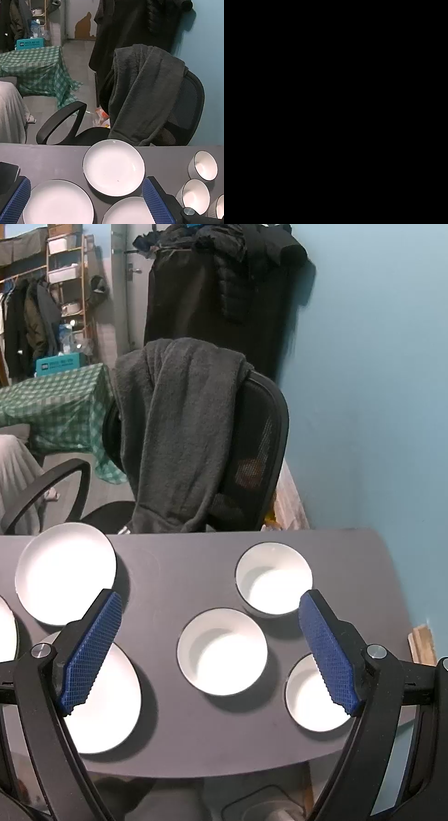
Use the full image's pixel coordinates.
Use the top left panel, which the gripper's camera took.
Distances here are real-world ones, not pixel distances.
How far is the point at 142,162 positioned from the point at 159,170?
0.082 metres

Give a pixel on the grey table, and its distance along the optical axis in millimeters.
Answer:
(38, 158), 409 millimeters

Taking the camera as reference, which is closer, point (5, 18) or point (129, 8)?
point (129, 8)

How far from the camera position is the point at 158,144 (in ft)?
2.257

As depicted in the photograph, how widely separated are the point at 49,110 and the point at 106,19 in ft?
3.037

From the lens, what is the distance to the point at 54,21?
1923mm

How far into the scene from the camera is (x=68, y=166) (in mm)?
413

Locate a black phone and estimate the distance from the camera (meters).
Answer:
(3,180), 0.332 meters

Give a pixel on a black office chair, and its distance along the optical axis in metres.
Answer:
[189, 104], 0.548 metres

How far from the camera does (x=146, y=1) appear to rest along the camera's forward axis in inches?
28.32

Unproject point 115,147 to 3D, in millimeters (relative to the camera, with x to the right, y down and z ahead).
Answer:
(12, 97, 448)

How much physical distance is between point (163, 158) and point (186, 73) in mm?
294

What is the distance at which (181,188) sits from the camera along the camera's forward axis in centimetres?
37.7

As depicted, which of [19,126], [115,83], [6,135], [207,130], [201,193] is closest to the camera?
[201,193]

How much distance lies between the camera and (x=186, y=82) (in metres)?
0.540

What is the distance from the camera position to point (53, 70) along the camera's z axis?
1356mm

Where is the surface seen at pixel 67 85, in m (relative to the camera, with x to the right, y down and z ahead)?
(-0.426, -0.268, 1.543)

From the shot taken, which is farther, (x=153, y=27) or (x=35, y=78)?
(x=35, y=78)

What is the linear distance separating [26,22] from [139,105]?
1.642 meters

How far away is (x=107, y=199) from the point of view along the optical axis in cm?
36.8
